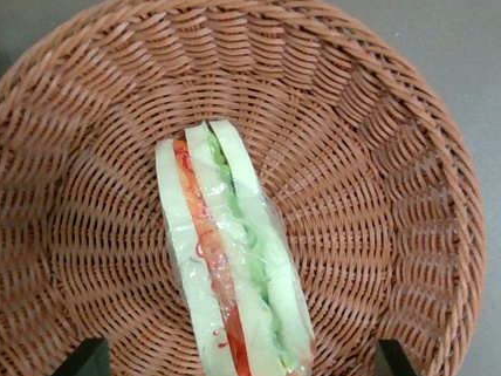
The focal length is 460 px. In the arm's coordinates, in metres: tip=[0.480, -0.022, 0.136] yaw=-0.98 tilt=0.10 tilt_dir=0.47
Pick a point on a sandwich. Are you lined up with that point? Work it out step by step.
Sandwich: at (232, 271)
Spot straight below the gripper: (248, 332)
Error right in the image ≈ -0.008 m
Error up in the image ≈ 0.021 m
Image right, in the arm's axes = (cos(yaw), sin(yaw)) = (cos(-0.98), sin(-0.98)) = (0.557, -0.830)
Image up, in the arm's axes = (-sin(yaw), cos(yaw)) = (0.830, 0.557)
Move = error right × image right + error up × image up = -0.008 × (0.557, -0.830) + 0.021 × (0.830, 0.557) = (0.013, 0.018) m
New position = tip + move = (0.480, -0.022) + (0.013, 0.018) = (0.493, -0.004) m
Distance to move = √(0.013² + 0.018²) = 0.022 m
Lined up (within 0.02 m)? 0.022 ≥ 0.02, so no
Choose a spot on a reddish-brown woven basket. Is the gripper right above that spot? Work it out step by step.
Reddish-brown woven basket: at (393, 185)
Spot straight below the gripper: (248, 332)
Error right in the image ≈ 0.085 m
Error up in the image ≈ 0.055 m
Image right, in the arm's axes = (cos(yaw), sin(yaw)) = (cos(-0.98), sin(-0.98)) = (0.557, -0.830)
Image up, in the arm's axes = (-sin(yaw), cos(yaw)) = (0.830, 0.557)
Move = error right × image right + error up × image up = 0.085 × (0.557, -0.830) + 0.055 × (0.830, 0.557) = (0.093, -0.040) m
New position = tip + move = (0.480, -0.022) + (0.093, -0.040) = (0.573, -0.062) m
Distance to move = √(0.093² + (-0.040)²) = 0.101 m
Lined up (within 0.02 m)? 0.101 ≥ 0.02, so no
